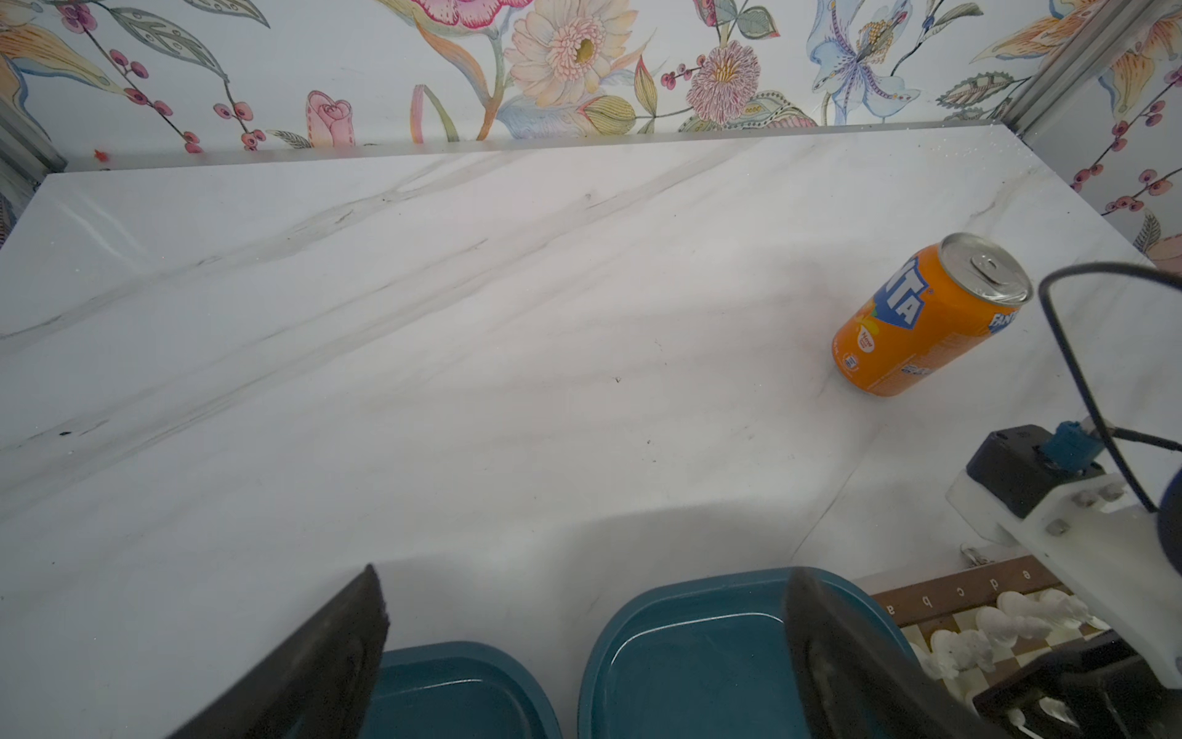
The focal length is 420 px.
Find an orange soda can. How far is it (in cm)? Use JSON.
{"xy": [928, 321], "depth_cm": 26.8}
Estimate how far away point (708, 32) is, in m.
0.458
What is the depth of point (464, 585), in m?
0.255
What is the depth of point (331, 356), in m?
0.323
